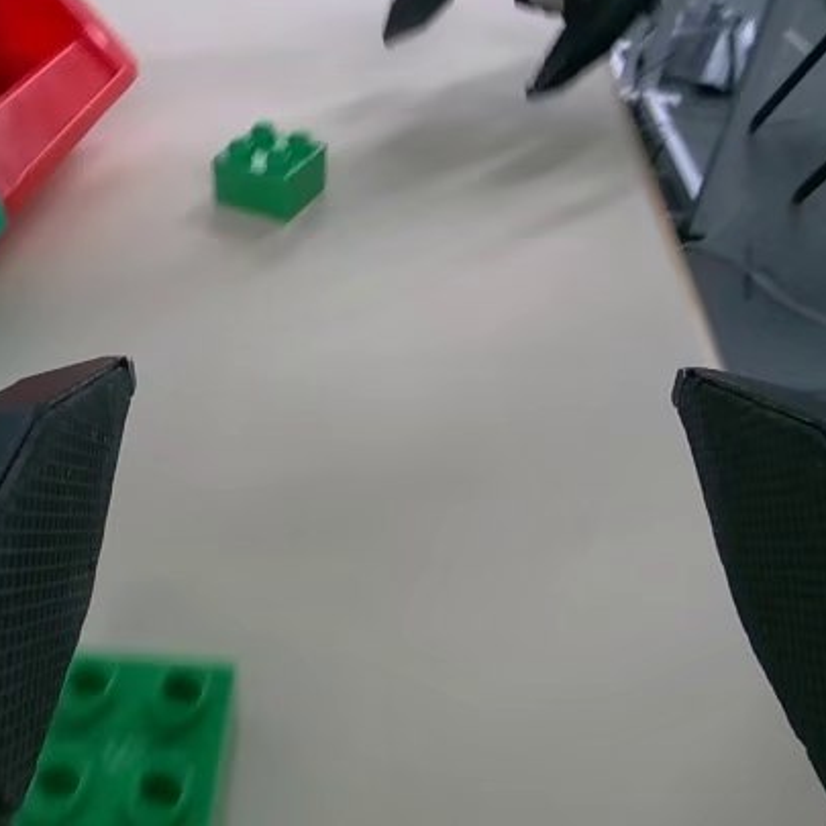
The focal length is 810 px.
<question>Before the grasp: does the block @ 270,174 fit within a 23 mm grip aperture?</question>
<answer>Nope</answer>
